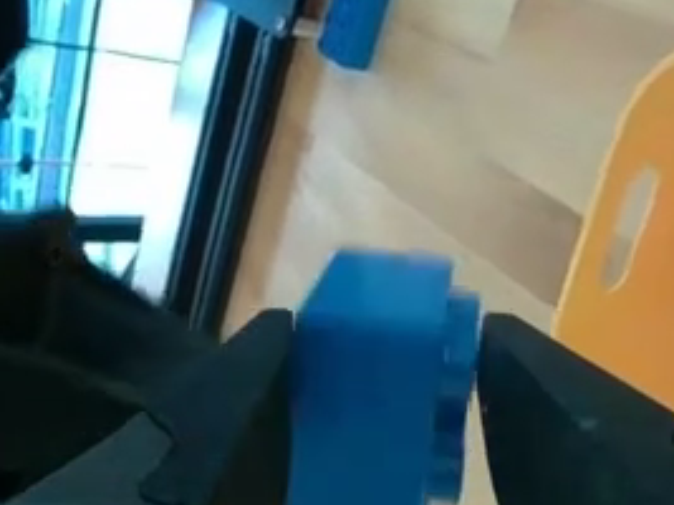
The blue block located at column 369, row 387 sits ten centimetres from the camera.
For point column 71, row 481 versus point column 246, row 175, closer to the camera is point column 71, row 481.
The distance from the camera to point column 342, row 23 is fifty-one centimetres.
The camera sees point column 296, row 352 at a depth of ten centimetres.
